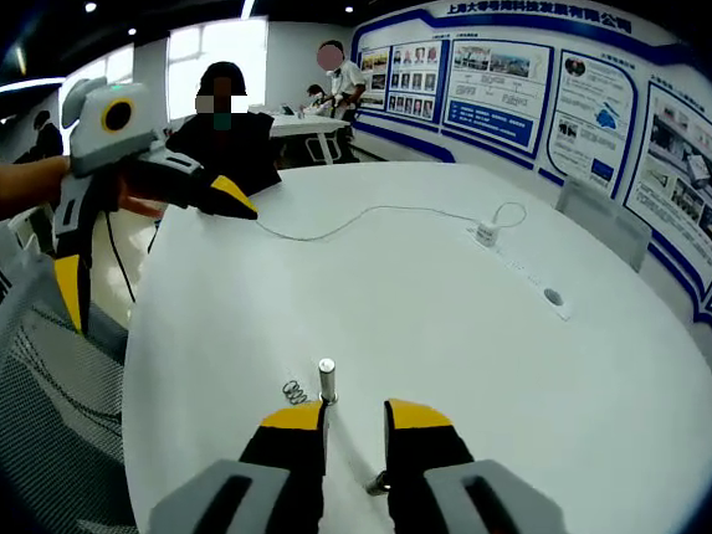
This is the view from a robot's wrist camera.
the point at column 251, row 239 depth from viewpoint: 410 mm
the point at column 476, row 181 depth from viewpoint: 815 mm
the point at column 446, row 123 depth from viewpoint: 2440 mm
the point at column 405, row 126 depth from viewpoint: 3079 mm
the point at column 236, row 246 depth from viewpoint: 390 mm
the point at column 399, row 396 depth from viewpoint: 215 mm
